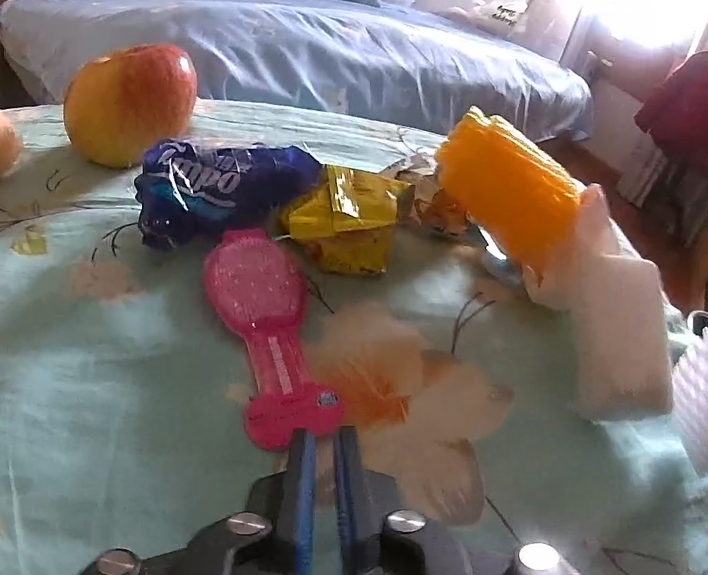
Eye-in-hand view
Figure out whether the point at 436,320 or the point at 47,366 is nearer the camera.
point at 47,366
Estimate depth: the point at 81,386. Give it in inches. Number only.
5.2
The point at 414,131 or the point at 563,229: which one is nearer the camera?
point at 563,229
